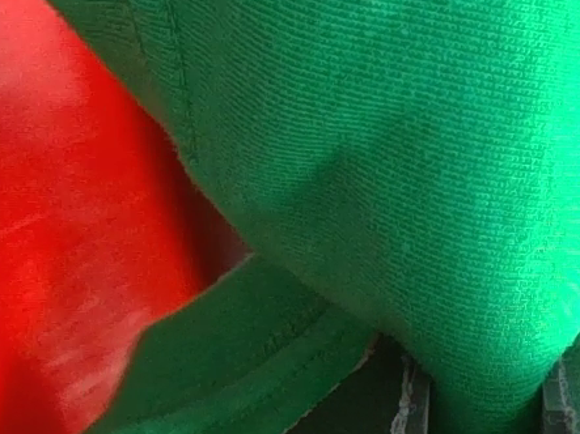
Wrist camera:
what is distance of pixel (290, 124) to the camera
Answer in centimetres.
About 9.6 centimetres.

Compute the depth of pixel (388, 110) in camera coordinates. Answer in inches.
About 3.6 inches.

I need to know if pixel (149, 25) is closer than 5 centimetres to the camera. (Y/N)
N.

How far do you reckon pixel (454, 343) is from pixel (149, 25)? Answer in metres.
About 0.051 metres.

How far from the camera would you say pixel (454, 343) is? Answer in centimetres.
About 10.1 centimetres.

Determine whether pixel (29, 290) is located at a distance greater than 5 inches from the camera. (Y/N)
Y.

